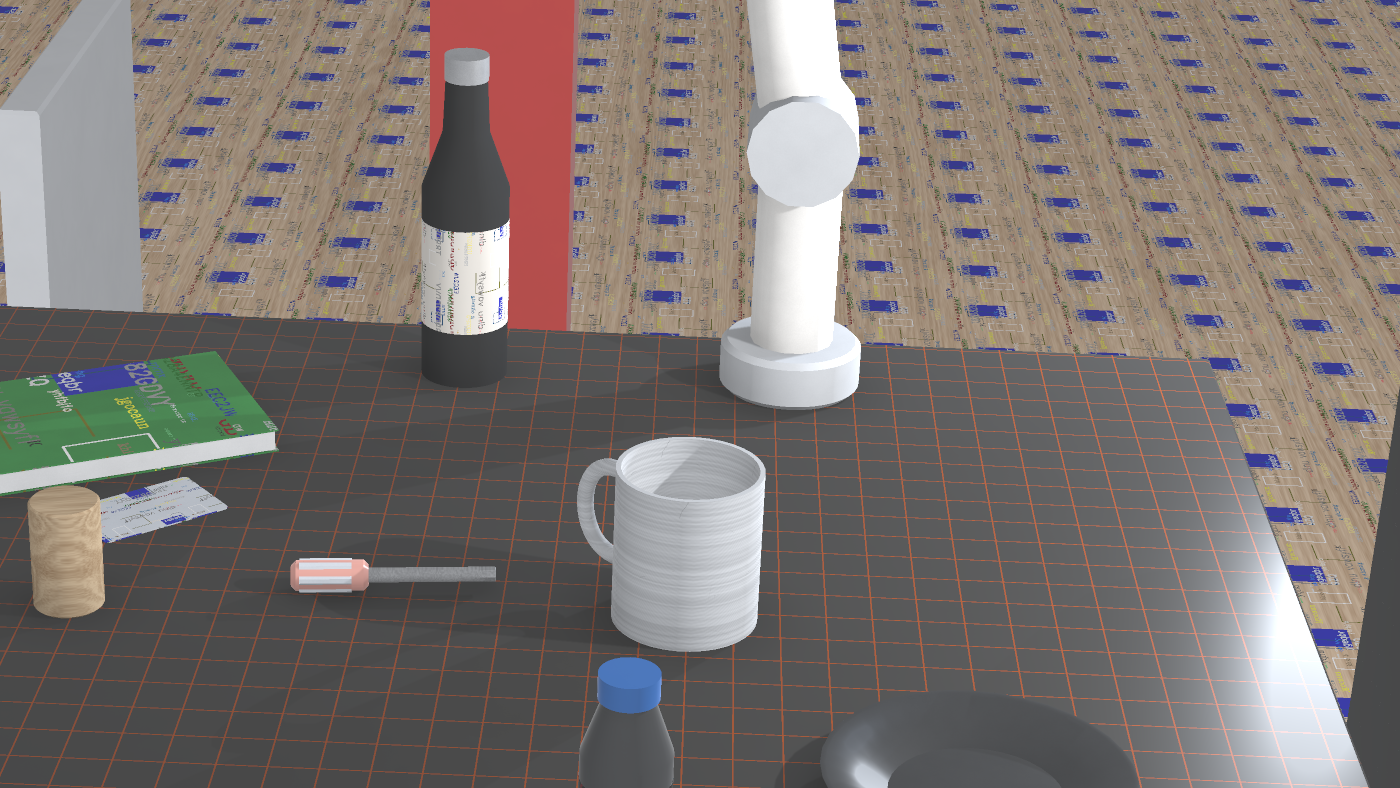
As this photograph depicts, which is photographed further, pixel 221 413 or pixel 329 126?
pixel 329 126

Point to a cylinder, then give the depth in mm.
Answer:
[66,551], 1619 mm

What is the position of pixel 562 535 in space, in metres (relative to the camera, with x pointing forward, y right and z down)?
(1.760, -0.086, 0.088)

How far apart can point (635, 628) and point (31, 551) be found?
1.152ft

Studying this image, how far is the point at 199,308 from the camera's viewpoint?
4.39 metres

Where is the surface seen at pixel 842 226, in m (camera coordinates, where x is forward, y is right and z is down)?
(4.838, 0.244, -0.287)

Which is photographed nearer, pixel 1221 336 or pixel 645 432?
pixel 645 432

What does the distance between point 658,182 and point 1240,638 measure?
338.7 centimetres

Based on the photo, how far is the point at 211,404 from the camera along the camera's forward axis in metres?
1.88

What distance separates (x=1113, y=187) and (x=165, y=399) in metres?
3.40

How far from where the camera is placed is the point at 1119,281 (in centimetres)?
466.0

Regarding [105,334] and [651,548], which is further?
[105,334]

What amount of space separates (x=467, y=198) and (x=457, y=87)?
0.245ft

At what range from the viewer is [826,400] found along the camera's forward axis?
6.389 ft

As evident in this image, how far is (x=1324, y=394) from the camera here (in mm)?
4271

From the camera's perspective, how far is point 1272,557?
1.77 meters

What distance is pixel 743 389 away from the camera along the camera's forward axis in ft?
6.40

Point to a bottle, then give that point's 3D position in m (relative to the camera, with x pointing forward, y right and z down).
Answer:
[465, 236], at (1.911, -0.159, -0.106)

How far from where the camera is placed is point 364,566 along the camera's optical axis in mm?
1674
